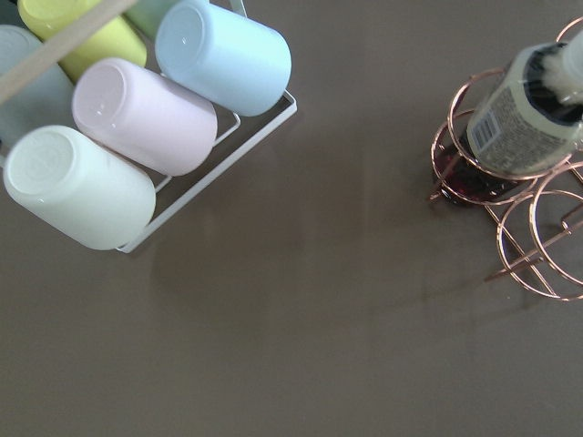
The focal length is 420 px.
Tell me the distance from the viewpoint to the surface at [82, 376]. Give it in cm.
Roughly 38.6 centimetres from the viewpoint.

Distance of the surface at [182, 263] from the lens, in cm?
The surface at [182, 263] sits about 40.6 centimetres away.

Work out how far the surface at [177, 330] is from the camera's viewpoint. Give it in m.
It's about 0.390 metres away.

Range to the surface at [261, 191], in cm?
It's roughly 41.8 centimetres from the lens.

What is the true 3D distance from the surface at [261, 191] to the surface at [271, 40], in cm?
Approximately 14.5 centimetres.

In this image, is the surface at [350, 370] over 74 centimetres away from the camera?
No

